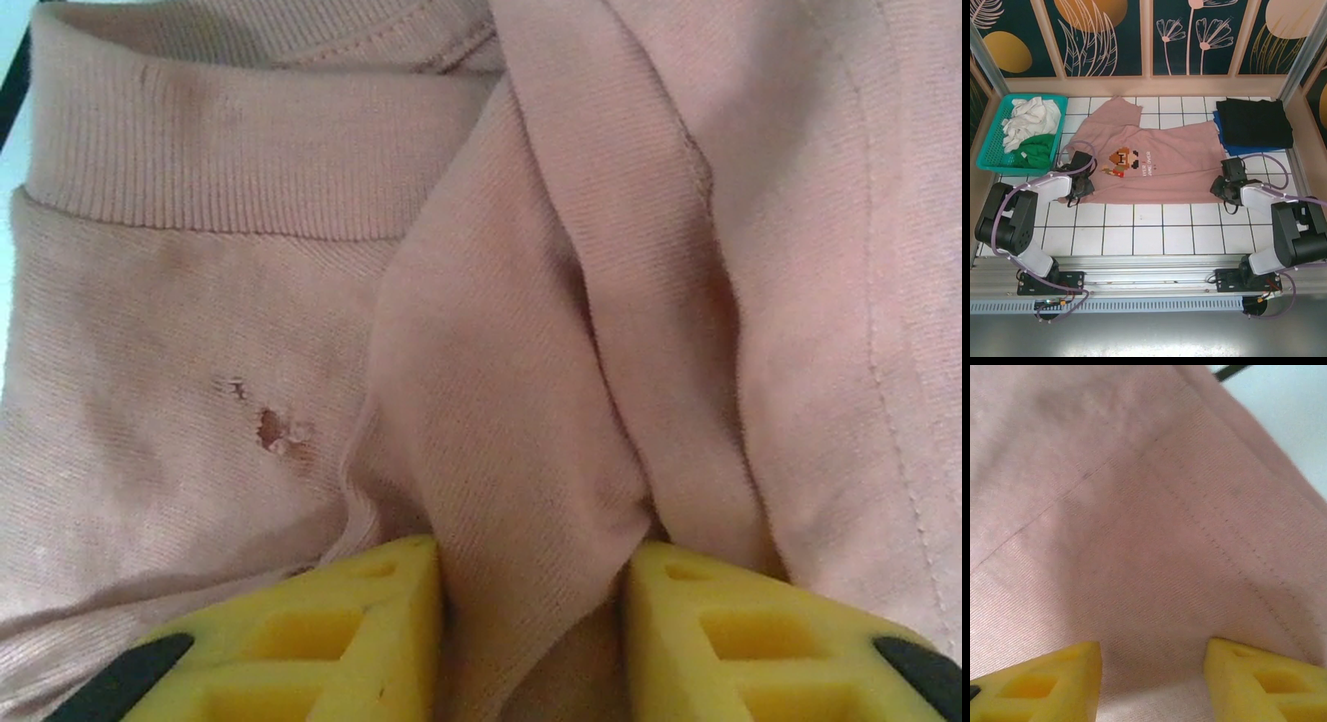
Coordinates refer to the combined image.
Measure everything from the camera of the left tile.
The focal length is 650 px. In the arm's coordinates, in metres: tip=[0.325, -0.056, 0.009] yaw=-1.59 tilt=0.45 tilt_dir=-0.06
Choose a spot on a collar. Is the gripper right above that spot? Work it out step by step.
Collar: pixel (246, 149)
Going straight down, the gripper lands at: (530, 569)
Error right in the image ≈ -0.041 m
Error up in the image ≈ 0.061 m
Image right, in the arm's axes = (cos(yaw), sin(yaw)) = (cos(-1.59), sin(-1.59)) = (-0.019, -1.000)
Image up, in the arm's axes = (-sin(yaw), cos(yaw)) = (1.000, -0.019)
Move = error right × image right + error up × image up = -0.041 × (-0.019, -1.000) + 0.061 × (1.000, -0.019) = (0.062, 0.040) m
Target = tip + move = (0.325, -0.056) + (0.062, 0.040) = (0.387, -0.016) m
Length of the move = √(0.062² + 0.040²) = 0.074 m
Lined up (within 0.02 m)? 0.074 ≥ 0.02, so no
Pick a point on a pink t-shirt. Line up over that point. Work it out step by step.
Pink t-shirt: pixel (523, 427)
Going straight down, the gripper lands at: (530, 569)
Error right in the image ≈ -0.001 m
Error up in the image ≈ 0.021 m
Image right, in the arm's axes = (cos(yaw), sin(yaw)) = (cos(-1.59), sin(-1.59)) = (-0.019, -1.000)
Image up, in the arm's axes = (-sin(yaw), cos(yaw)) = (1.000, -0.019)
Move = error right × image right + error up × image up = -0.001 × (-0.019, -1.000) + 0.021 × (1.000, -0.019) = (0.021, 0.001) m
Target = tip + move = (0.325, -0.056) + (0.021, 0.001) = (0.346, -0.055) m
Length of the move = √(0.021² + 0.001²) = 0.021 m
Lined up before the move (within 0.02 m)? 0.021 ≥ 0.02, so no
